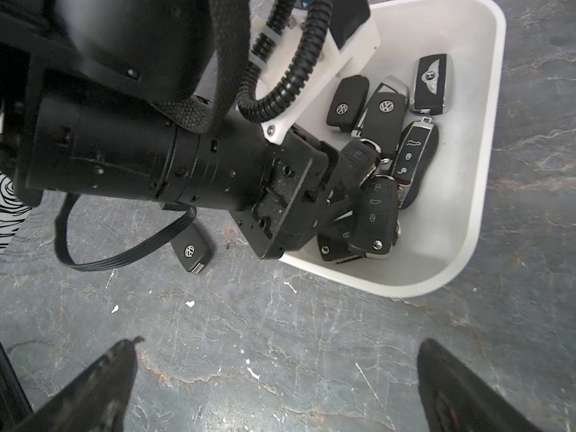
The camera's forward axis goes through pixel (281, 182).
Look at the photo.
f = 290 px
What move, in inches along the camera axes (x forward, y left, z up), would bring the gripper's fingertips exactly to the car key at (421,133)?
(6.2, -5.0, 3.5)
